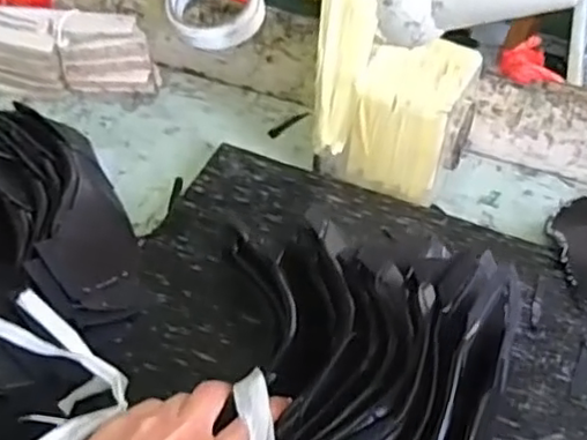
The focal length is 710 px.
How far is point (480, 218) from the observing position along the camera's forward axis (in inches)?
26.06

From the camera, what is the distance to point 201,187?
680 millimetres

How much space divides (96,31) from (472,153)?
1.324 feet

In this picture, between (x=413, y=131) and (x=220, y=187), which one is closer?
(x=413, y=131)

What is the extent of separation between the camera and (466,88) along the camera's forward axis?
2.027 feet

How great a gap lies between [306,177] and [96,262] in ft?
0.680

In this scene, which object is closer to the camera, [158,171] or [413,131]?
[413,131]

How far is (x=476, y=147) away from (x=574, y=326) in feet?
0.815

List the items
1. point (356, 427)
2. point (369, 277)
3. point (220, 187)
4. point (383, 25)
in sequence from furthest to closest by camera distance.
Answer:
1. point (220, 187)
2. point (383, 25)
3. point (369, 277)
4. point (356, 427)

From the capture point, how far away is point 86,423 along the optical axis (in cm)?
38.7

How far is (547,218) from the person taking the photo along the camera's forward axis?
65.2cm

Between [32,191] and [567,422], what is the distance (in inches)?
17.80

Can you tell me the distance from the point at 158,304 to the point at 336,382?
0.229 m

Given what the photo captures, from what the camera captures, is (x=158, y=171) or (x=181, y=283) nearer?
(x=181, y=283)

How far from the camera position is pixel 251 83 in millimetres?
817

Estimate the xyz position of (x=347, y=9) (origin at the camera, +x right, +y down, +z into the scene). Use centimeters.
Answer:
(4.5, -16.5, 58.3)

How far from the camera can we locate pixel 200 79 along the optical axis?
0.839 meters

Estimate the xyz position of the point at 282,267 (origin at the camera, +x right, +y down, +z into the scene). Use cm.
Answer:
(-0.7, 3.4, 49.7)

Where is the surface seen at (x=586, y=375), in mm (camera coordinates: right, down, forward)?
(226, 119, 511)

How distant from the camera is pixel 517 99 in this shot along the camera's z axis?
0.673 m

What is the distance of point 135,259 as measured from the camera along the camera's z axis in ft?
2.036

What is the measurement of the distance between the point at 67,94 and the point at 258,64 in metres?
0.205

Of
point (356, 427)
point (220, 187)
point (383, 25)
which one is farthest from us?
point (220, 187)
